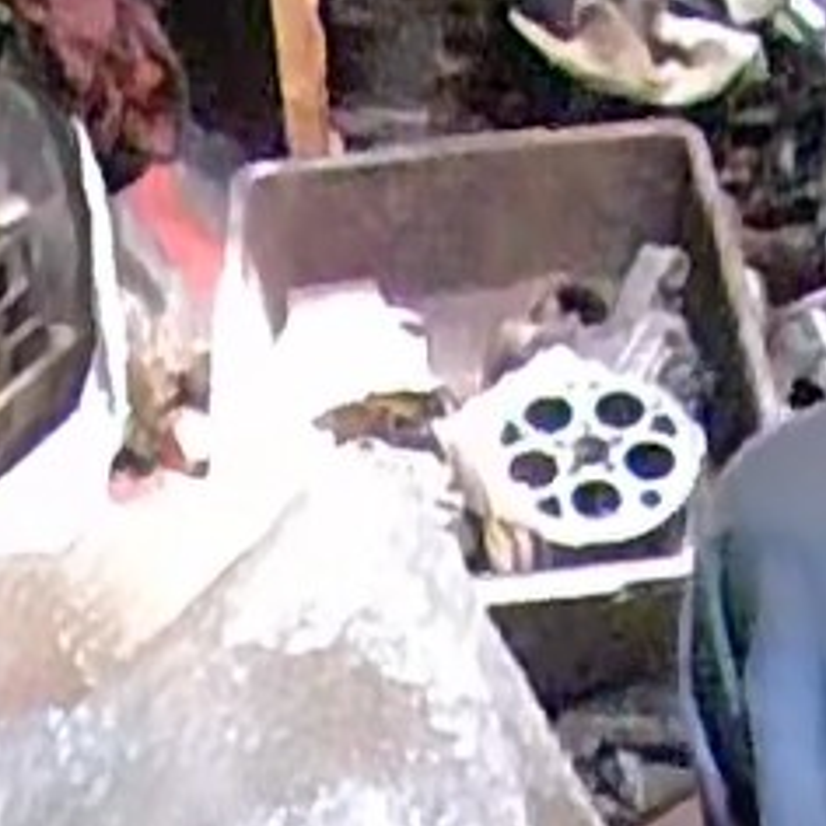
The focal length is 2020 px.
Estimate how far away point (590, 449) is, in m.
1.105
